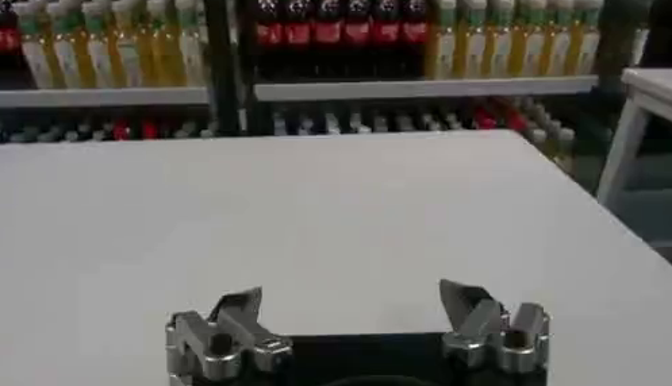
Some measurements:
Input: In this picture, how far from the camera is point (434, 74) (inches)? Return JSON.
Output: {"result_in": 45}
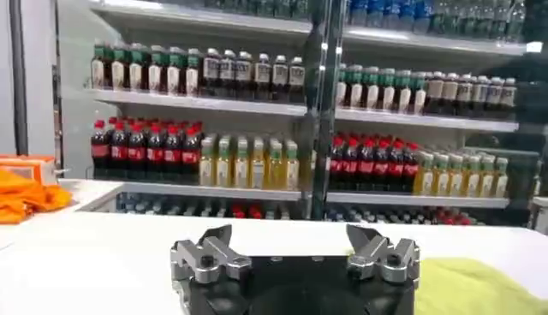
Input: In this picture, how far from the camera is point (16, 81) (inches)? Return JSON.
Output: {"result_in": 63}
